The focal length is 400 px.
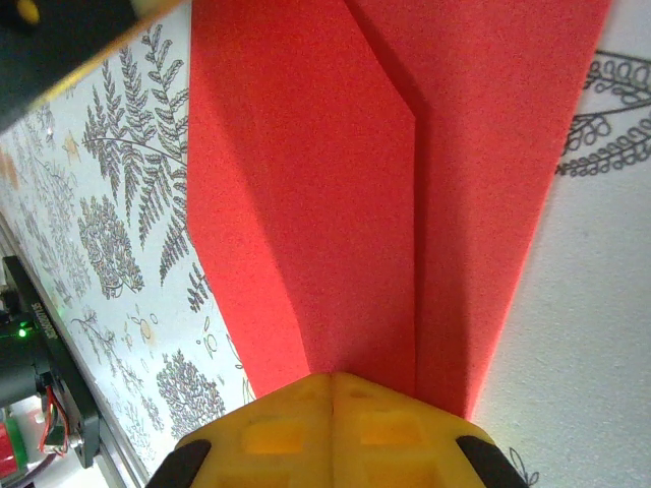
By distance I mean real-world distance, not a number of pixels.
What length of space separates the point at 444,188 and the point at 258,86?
4.9 cm

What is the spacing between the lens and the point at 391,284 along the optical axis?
2.95 inches

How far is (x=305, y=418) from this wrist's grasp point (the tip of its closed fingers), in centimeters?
2.4

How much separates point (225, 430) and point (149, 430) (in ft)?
0.543

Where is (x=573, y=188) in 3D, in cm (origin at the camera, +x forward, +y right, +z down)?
(5.3, 3.3, -0.7)

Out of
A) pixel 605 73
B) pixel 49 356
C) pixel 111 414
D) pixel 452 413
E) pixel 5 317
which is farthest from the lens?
pixel 5 317

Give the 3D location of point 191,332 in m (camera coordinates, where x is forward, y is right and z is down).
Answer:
(0.142, -0.049, 0.032)

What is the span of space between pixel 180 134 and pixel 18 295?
0.322 meters

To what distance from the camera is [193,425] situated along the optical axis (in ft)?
0.523

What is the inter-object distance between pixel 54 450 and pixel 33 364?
0.239 ft

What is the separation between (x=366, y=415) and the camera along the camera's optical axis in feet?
0.233

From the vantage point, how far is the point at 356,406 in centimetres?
7.4

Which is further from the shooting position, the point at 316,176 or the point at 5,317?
the point at 5,317

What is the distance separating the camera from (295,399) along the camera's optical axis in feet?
0.254

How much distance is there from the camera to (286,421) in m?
0.071

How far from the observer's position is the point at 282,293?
9.9 cm

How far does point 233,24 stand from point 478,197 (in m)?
0.067

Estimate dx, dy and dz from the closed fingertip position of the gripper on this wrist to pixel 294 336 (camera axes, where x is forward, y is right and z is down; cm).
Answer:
(0.6, -1.0, -1.3)

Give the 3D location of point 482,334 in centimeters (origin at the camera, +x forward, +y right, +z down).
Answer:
(6.6, 2.6, 1.5)

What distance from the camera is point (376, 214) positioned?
0.241 feet

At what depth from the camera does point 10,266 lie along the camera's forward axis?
13.80 inches

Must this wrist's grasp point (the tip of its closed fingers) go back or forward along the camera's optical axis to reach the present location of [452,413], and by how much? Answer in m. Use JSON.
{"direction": "back", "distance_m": 0.022}

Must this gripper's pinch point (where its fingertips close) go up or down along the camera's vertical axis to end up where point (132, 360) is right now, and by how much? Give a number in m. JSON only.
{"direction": "down", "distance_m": 0.022}

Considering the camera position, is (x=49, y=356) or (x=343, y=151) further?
(x=49, y=356)

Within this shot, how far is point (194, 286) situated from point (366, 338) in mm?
73

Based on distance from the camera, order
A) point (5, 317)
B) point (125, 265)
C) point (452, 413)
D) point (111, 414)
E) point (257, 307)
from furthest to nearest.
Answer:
point (5, 317), point (111, 414), point (125, 265), point (257, 307), point (452, 413)

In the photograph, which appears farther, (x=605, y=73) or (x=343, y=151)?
(x=343, y=151)
